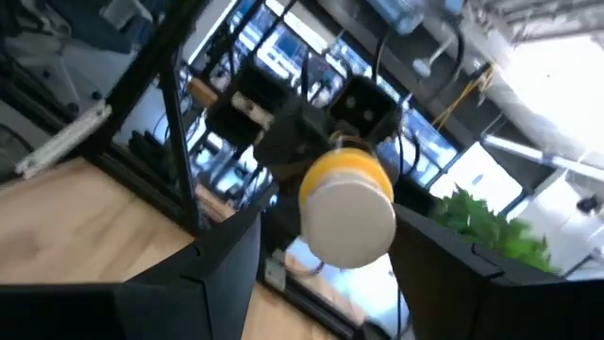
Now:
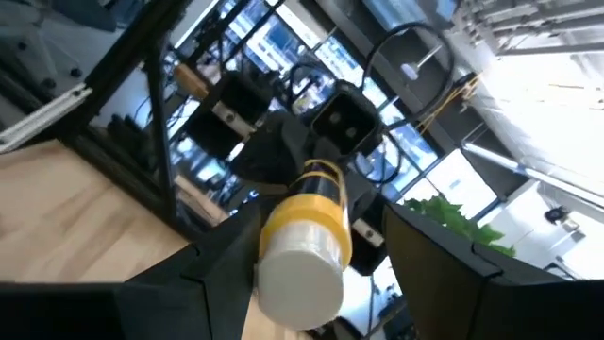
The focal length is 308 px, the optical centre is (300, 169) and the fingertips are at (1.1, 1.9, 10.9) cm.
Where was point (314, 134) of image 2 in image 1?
[332, 119]
